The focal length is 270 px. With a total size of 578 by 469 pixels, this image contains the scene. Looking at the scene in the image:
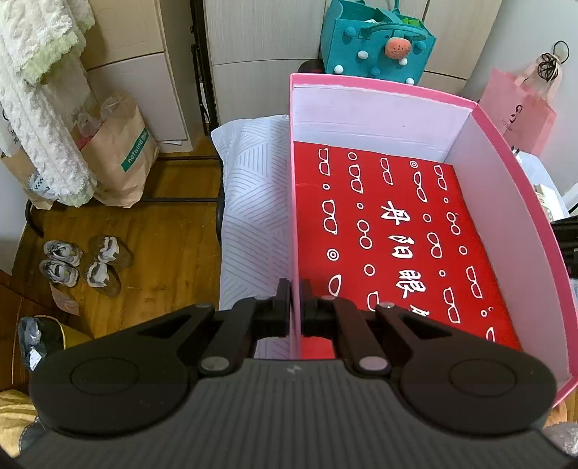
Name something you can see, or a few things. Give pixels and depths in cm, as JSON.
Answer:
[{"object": "pink box", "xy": [378, 108], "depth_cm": 23.7}, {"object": "white patterned cloth", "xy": [252, 201], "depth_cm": 26.6}, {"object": "paper bag", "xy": [119, 155], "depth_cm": 72.1}]

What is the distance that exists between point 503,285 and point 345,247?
0.160 meters

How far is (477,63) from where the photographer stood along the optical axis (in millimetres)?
790

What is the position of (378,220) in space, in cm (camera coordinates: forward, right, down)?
(23.3, 7.8, -0.2)

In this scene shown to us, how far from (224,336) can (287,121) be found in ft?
1.028

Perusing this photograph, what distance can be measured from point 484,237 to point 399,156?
5.12 inches

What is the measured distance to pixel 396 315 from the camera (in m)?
0.083

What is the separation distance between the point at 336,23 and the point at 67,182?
0.725m

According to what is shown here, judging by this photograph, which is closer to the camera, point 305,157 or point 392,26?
point 305,157

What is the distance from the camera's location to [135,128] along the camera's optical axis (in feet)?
2.556

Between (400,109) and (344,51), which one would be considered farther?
(344,51)

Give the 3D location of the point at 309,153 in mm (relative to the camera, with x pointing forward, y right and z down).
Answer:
(261, 17, -70)

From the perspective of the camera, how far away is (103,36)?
60.1 centimetres

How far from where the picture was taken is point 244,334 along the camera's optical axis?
0.073 metres

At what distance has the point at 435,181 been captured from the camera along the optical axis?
0.266m

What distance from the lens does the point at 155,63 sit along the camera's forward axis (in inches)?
29.76

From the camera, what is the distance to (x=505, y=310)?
0.179 metres
